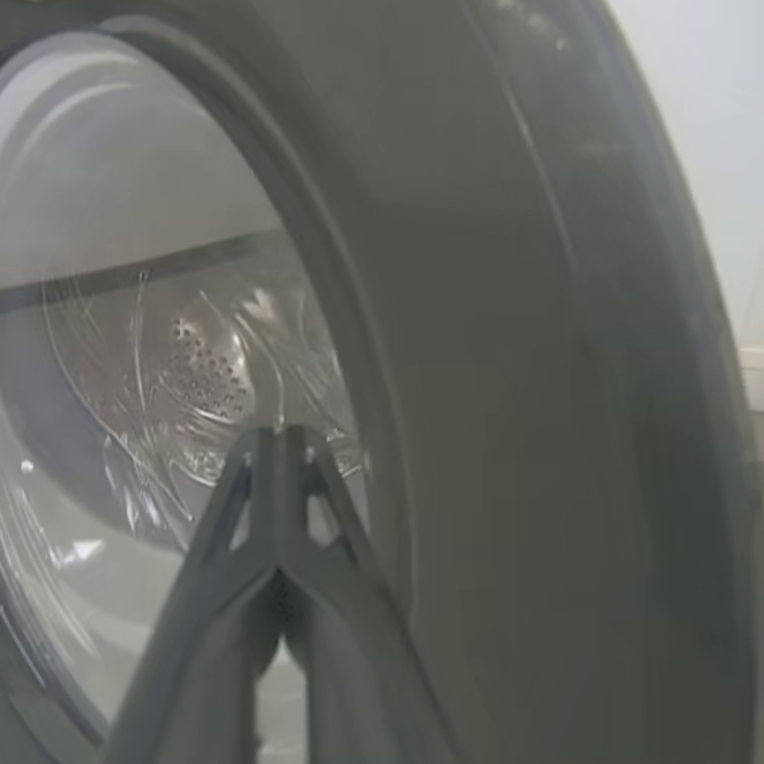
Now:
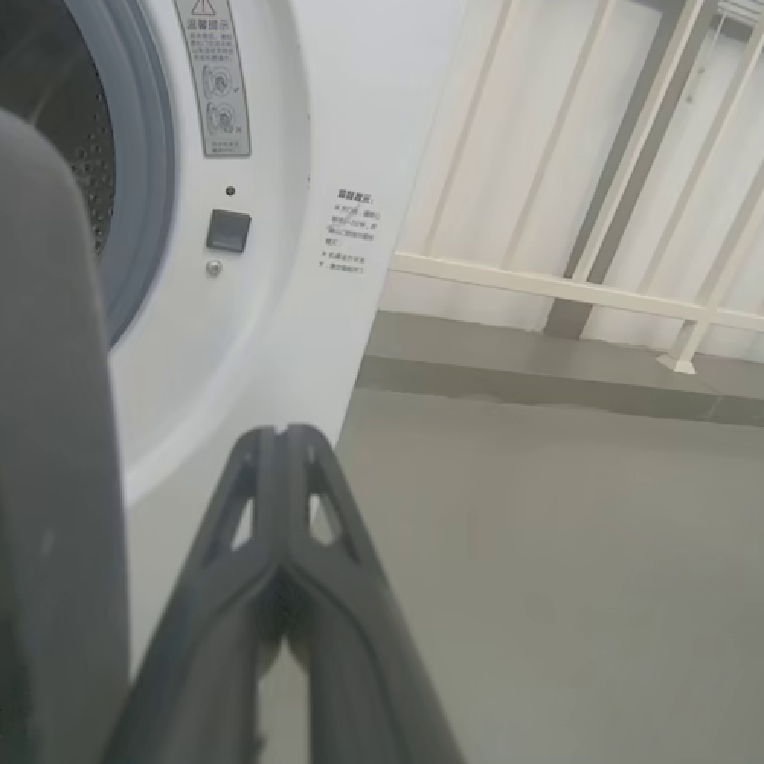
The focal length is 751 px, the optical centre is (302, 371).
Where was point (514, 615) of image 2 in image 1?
out of view
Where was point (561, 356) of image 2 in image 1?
out of view
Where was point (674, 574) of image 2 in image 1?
out of view
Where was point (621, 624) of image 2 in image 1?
out of view
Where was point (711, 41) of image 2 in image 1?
out of view
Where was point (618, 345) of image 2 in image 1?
out of view
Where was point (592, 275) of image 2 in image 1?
out of view
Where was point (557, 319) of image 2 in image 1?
out of view
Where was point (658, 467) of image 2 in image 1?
out of view
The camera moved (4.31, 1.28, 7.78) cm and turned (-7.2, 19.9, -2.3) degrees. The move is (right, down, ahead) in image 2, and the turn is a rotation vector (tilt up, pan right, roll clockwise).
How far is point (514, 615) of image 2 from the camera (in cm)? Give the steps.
In image 1: out of view, so can't triangulate
Depth ≈ 92.0 cm
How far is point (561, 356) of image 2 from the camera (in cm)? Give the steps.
In image 1: out of view, so can't triangulate
Depth ≈ 166.4 cm
